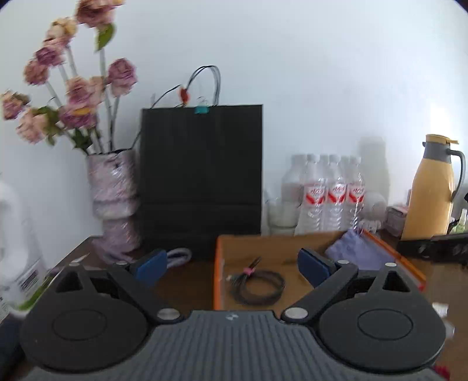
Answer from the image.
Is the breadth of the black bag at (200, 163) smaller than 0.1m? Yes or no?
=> No
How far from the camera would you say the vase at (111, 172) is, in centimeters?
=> 40.4cm from the camera.
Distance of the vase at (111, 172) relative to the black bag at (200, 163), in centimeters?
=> Close to 19.3cm.
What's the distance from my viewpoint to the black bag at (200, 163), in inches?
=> Close to 16.4in.
